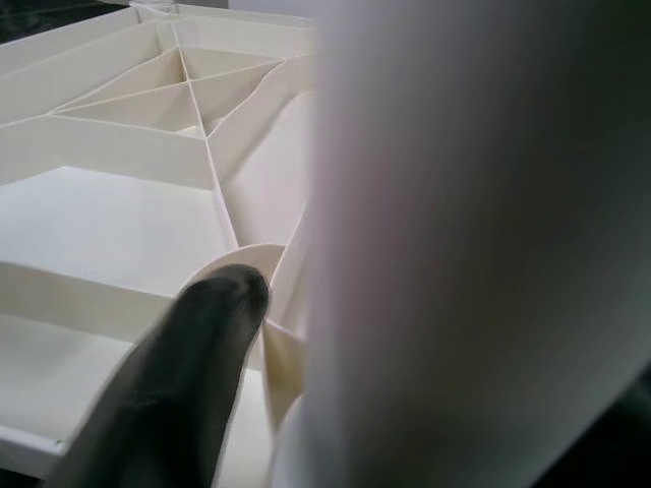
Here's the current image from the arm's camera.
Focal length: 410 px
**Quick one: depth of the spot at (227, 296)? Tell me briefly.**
Estimated at 7.6 centimetres.

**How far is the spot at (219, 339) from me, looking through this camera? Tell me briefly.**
6.7 centimetres, roughly.

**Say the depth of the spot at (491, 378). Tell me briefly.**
Maybe 5.2 centimetres.

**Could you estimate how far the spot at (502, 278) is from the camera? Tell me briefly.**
Close to 4.7 centimetres.

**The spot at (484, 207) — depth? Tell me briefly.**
4.4 centimetres.

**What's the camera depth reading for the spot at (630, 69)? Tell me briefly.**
About 3.8 centimetres.

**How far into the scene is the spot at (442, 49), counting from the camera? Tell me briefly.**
Roughly 4.3 centimetres.

